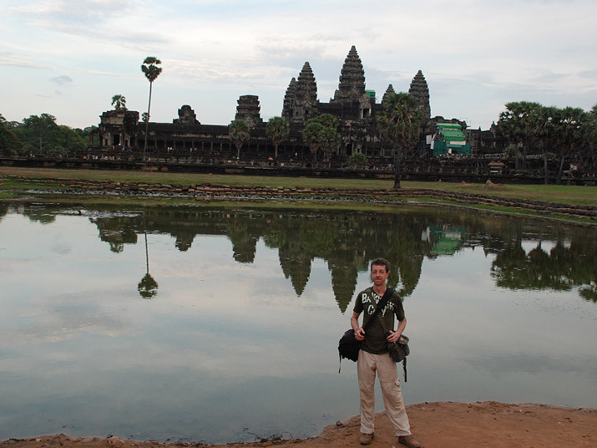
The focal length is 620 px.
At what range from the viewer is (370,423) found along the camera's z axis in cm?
580

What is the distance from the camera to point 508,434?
5.80 m

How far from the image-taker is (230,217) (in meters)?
26.5

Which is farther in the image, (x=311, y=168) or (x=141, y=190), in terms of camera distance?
(x=311, y=168)

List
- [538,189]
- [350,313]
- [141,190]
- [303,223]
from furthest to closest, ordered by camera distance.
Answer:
[538,189]
[141,190]
[303,223]
[350,313]

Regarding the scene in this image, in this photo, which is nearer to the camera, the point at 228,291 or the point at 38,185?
the point at 228,291

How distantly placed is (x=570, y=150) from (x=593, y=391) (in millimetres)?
63904

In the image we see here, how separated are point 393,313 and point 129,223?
17903mm

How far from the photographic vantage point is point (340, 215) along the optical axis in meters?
30.1

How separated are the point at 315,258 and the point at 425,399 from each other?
9.22m

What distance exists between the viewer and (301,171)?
6304 cm

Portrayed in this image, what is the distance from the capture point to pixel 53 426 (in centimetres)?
589

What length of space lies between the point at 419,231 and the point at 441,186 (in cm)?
3192

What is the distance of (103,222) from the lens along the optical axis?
22473 millimetres

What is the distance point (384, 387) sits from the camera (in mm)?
5882

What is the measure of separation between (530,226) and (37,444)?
25250 mm

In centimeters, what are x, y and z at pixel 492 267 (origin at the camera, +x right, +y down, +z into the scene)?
(495, 110, 1579)

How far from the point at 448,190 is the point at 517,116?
912 inches

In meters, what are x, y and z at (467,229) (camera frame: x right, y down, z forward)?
(6.95, 0.22, 25.49)

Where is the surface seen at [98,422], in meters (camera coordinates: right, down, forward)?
(-1.92, 1.91, 6.02)

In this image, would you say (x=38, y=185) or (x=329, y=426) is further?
(x=38, y=185)

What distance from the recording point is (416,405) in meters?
6.63

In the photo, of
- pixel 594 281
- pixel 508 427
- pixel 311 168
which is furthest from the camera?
pixel 311 168
